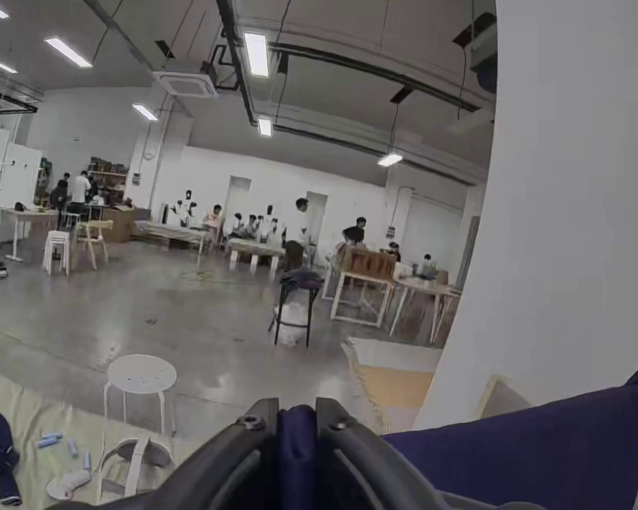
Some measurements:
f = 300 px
camera range to pixel (383, 311) - 4.30 meters
camera-to-pixel (43, 382) distance - 1.22 meters
est. distance pixel (63, 141) to pixel (350, 86) - 7.50 meters
estimated depth of pixel (55, 432) - 0.55 meters
distance camera to pixel (54, 389) - 1.22 meters
lens-to-pixel (350, 86) distance - 6.81 meters
